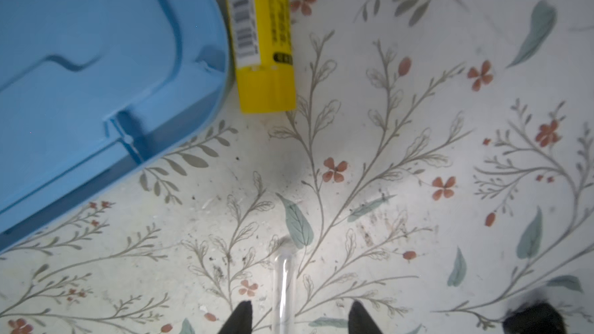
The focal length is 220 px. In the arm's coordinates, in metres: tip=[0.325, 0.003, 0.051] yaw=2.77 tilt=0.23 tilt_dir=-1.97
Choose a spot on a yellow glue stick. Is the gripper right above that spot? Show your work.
Yellow glue stick: at (257, 9)
Spot straight below the gripper: (297, 257)
Error right in the image ≈ -0.014 m
Error up in the image ≈ 0.110 m
Image right, in the arm's axes = (cos(yaw), sin(yaw)) = (cos(2.77), sin(2.77)) = (-0.932, 0.363)
Image up, in the arm's axes = (-sin(yaw), cos(yaw)) = (-0.363, -0.932)
Move = error right × image right + error up × image up = -0.014 × (-0.932, 0.363) + 0.110 × (-0.363, -0.932) = (-0.027, -0.108) m
New position = tip + move = (0.325, 0.003) + (-0.027, -0.108) = (0.298, -0.105) m
Length of the move = √((-0.027)² + (-0.108)²) = 0.111 m
Lined up (within 0.02 m)? 0.111 ≥ 0.02, so no
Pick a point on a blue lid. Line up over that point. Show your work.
Blue lid: at (111, 68)
Spot straight below the gripper: (297, 257)
Error right in the image ≈ -0.084 m
Error up in the image ≈ 0.096 m
Image right, in the arm's axes = (cos(yaw), sin(yaw)) = (cos(2.77), sin(2.77)) = (-0.932, 0.363)
Image up, in the arm's axes = (-sin(yaw), cos(yaw)) = (-0.363, -0.932)
Move = error right × image right + error up × image up = -0.084 × (-0.932, 0.363) + 0.096 × (-0.363, -0.932) = (0.043, -0.120) m
New position = tip + move = (0.325, 0.003) + (0.043, -0.120) = (0.368, -0.117) m
Length of the move = √(0.043² + (-0.120)²) = 0.127 m
Lined up already (within 0.02 m)? 0.127 ≥ 0.02, so no
